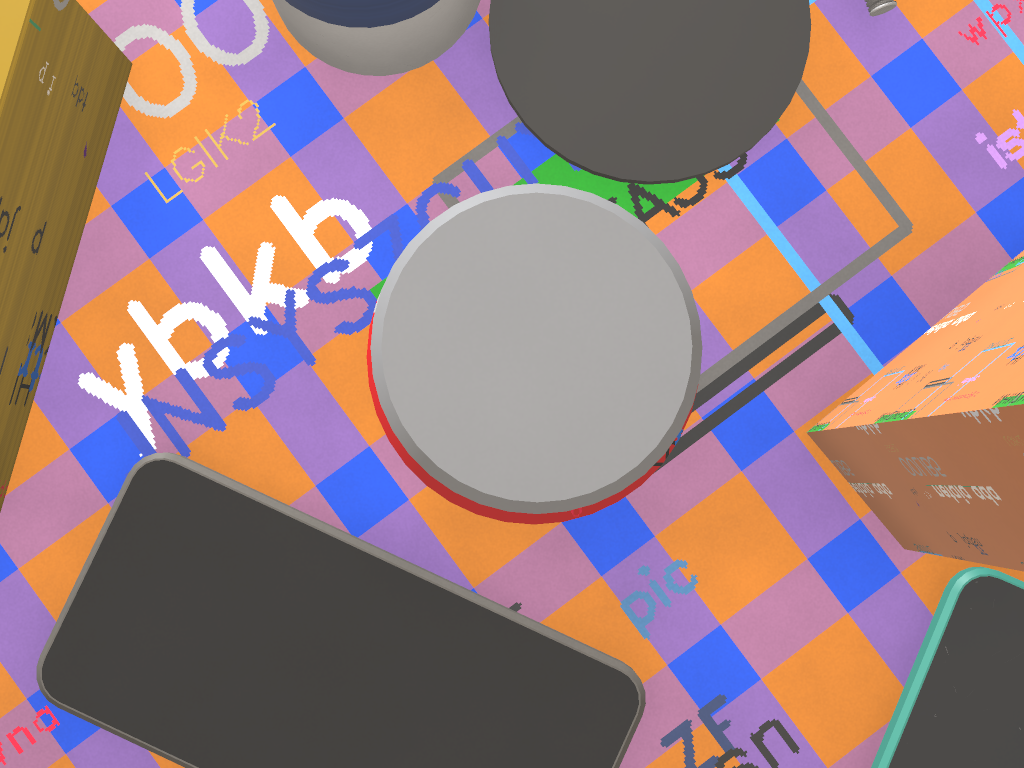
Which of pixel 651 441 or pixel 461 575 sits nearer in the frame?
pixel 651 441

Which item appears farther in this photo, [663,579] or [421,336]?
[663,579]

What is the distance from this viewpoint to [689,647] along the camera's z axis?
1.171 ft

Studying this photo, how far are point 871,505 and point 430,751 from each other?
13.4cm

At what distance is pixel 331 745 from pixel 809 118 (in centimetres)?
21.4

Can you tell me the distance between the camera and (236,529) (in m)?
0.349

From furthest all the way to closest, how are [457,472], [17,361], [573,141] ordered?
[573,141]
[17,361]
[457,472]

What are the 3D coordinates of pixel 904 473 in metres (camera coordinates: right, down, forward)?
(0.090, 0.021, 0.303)

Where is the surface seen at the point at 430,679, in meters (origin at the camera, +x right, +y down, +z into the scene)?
(-0.021, 0.078, 0.347)

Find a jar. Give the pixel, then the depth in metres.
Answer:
(534, 354), 0.221 metres

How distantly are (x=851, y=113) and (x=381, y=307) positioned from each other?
7.72 inches

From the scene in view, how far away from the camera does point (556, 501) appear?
0.721 ft

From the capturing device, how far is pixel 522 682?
348mm

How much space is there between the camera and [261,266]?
14.27 inches

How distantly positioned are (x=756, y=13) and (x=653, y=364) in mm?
180

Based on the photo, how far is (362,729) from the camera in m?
0.346

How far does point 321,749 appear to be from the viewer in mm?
346

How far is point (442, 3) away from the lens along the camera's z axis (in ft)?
1.086
